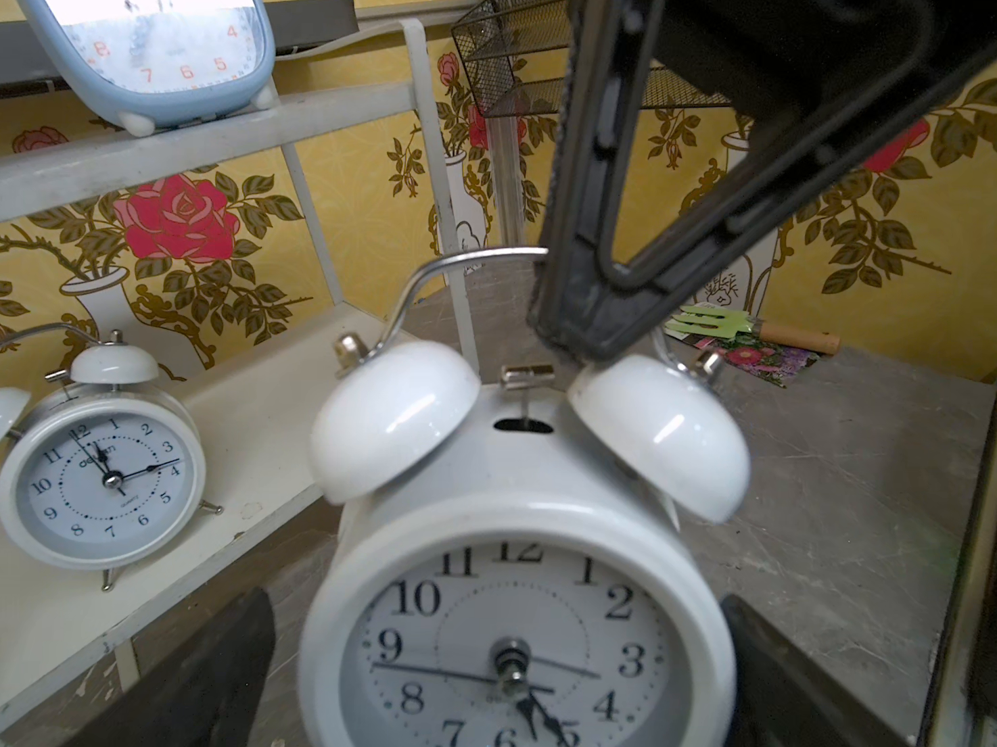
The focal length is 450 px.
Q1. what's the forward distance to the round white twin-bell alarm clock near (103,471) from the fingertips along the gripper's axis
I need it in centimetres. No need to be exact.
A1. 10

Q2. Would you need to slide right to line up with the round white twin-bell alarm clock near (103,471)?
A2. No

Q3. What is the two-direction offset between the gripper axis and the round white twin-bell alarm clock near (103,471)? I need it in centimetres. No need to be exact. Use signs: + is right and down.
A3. [-17, 5]

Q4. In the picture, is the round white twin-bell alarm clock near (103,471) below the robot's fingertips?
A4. No

